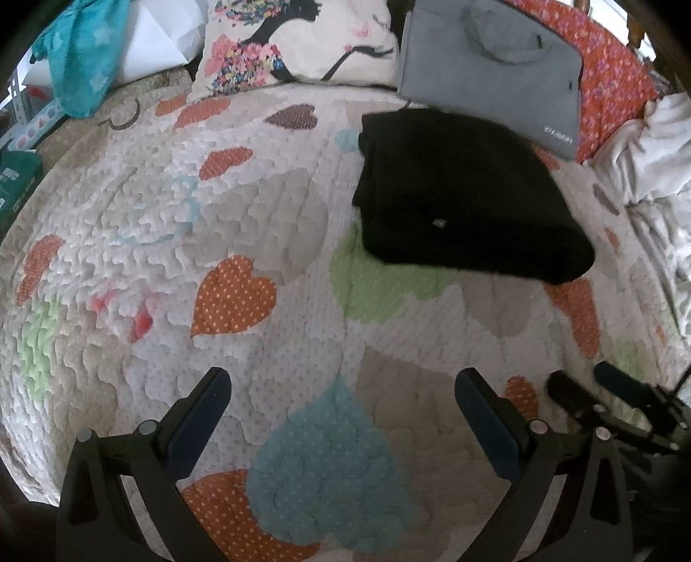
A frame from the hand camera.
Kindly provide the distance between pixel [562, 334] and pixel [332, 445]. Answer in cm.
roughly 17.8 centimetres
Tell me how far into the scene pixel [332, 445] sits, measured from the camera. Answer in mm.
111 millimetres.
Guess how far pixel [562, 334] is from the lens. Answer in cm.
The depth is 14.7 centimetres.
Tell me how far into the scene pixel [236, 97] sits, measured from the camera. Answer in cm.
Somewhere near 31.0 centimetres.
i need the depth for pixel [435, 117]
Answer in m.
0.187 metres or so.
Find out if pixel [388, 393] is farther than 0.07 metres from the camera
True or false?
true
